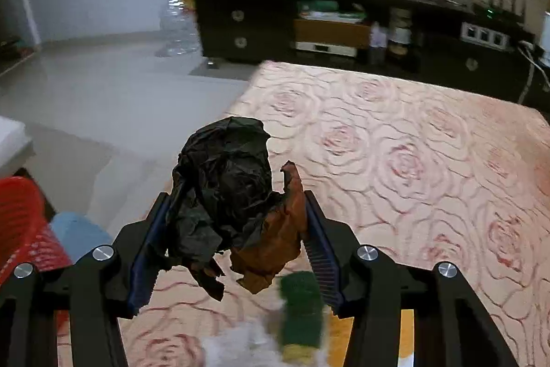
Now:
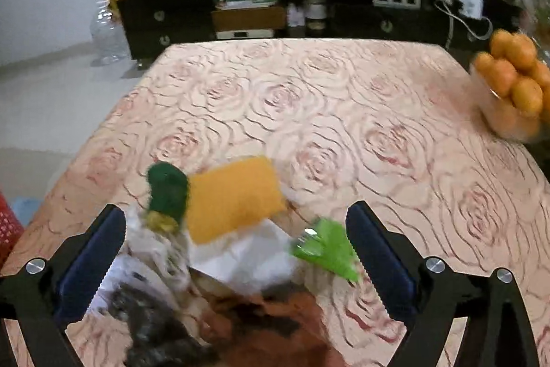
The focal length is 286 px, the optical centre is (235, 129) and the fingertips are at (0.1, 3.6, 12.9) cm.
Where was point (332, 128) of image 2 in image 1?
[459, 216]
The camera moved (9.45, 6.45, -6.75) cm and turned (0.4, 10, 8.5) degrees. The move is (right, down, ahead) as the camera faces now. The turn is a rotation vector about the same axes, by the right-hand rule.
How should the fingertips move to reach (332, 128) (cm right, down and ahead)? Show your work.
Match in image 1: (459, 216)
Lens distortion: too large to triangulate
Depth ≈ 33.9 cm
Right of the camera ≈ 11.9 cm
Down from the camera ≈ -0.2 cm
From the fingertips = (right, down, depth) − fingertips = (11.9, -0.2, 33.9) − (0.1, 3.6, 12.9) = (11.8, -3.8, 21.0) cm
Between the fingers? no
